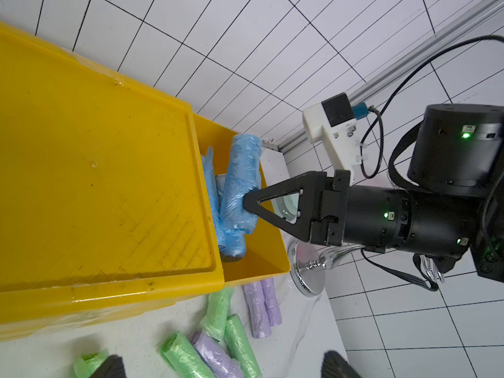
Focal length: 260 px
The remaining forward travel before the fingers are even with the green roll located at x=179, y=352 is 19.7 cm.
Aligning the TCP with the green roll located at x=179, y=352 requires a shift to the left.
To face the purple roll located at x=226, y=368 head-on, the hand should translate 1.6 cm to the right and 31.6 cm down.
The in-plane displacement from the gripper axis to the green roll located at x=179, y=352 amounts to 5.4 cm to the left and 25.6 cm down.
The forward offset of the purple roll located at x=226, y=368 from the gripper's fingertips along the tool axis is 21.4 cm.
